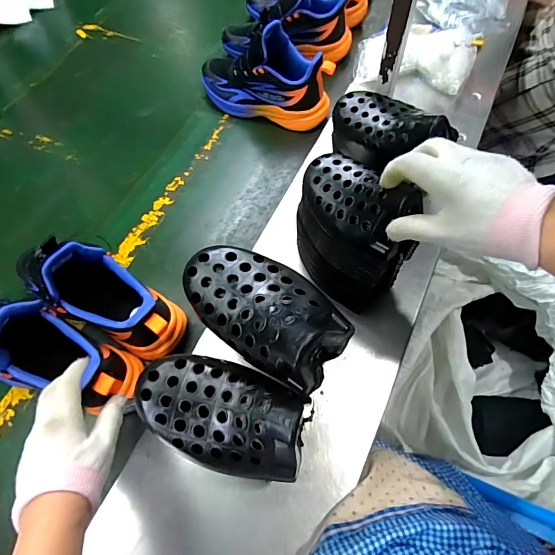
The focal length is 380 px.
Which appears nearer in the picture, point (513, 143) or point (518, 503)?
point (518, 503)

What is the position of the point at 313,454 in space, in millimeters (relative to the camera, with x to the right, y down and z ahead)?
(39, 194, 415)

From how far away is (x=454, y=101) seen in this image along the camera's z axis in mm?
673

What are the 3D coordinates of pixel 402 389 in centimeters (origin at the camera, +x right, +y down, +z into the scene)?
(25.1, 22.5, 76.0)

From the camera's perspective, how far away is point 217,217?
59.7 cm

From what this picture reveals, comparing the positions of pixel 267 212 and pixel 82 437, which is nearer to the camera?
pixel 82 437

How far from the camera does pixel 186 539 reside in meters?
0.392

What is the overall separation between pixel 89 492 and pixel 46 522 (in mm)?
32

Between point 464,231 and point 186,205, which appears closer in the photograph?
point 464,231

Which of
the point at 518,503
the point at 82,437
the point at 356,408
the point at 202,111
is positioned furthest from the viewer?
the point at 202,111

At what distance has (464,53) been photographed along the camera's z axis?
2.205 ft

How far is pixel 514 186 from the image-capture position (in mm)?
277

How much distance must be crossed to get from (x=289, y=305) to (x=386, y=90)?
371 millimetres

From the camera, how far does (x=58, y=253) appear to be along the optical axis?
0.391m

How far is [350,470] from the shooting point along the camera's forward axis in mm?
406

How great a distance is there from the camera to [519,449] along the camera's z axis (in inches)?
27.98

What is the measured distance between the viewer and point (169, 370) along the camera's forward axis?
0.311 meters

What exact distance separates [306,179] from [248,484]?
0.339 meters

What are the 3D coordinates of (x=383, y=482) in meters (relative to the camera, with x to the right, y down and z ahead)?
(0.117, 0.225, 0.414)

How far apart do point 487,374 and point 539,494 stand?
0.285 metres

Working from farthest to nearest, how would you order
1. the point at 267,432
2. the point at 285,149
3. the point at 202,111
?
1. the point at 202,111
2. the point at 285,149
3. the point at 267,432

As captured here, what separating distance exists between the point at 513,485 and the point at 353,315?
47.4 cm

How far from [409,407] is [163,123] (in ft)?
2.391
